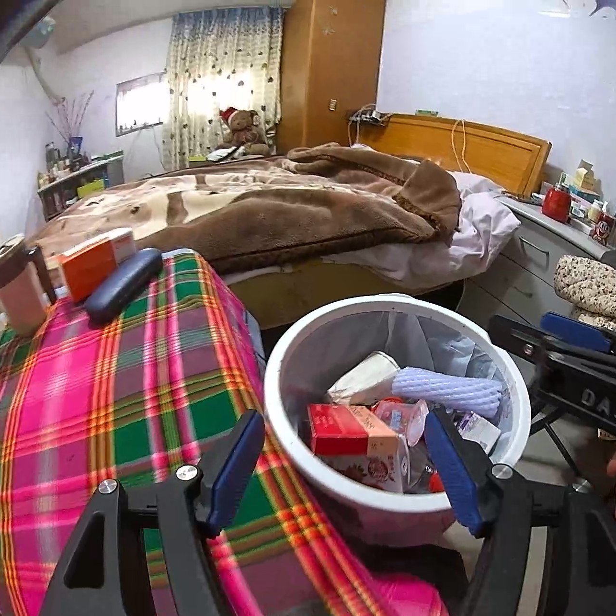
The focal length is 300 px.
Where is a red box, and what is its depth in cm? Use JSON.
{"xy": [340, 431], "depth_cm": 19.7}
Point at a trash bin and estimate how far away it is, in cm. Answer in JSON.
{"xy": [332, 338], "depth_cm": 31.9}
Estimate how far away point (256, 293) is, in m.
0.636
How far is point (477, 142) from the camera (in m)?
1.019
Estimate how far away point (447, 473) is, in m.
0.088
